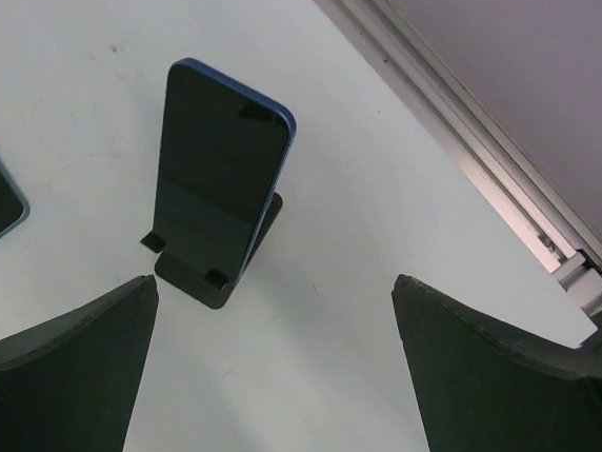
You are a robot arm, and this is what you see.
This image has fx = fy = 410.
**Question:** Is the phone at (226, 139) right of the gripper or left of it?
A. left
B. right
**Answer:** A.

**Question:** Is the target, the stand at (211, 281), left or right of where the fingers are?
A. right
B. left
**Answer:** B.

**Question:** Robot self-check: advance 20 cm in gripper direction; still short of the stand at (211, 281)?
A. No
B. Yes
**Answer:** A.

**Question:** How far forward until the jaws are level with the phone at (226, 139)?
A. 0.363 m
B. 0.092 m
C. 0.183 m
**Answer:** B.

